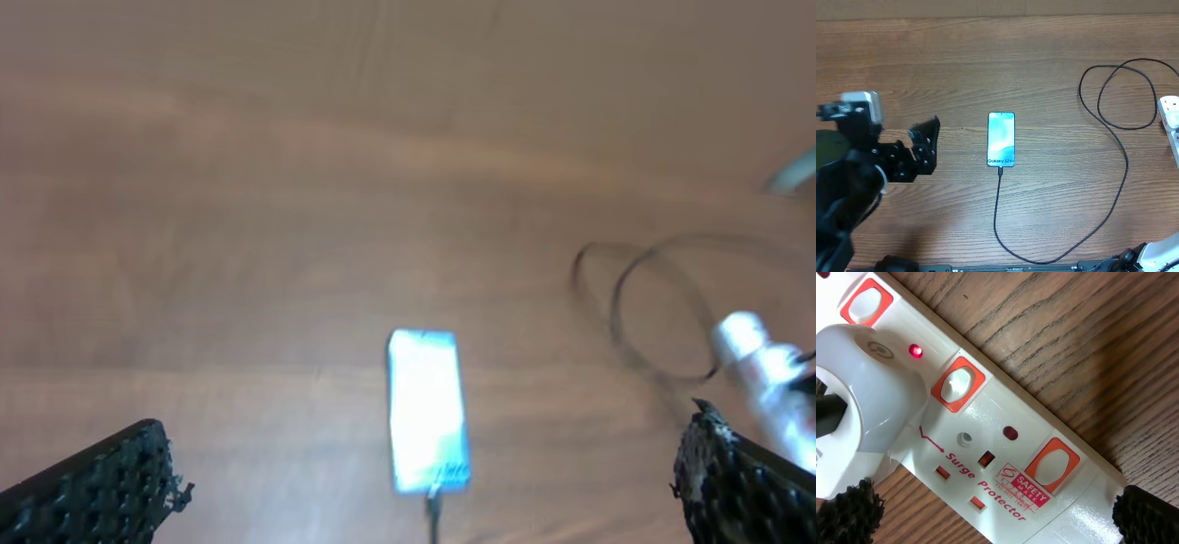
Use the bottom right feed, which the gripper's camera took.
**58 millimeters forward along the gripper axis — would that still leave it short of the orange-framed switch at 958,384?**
No.

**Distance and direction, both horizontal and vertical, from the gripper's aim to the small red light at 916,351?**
38 millimeters left and 49 millimeters up.

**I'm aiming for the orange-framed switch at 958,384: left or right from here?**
Left.

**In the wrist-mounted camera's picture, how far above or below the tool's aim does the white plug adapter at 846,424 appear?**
32 millimeters up.

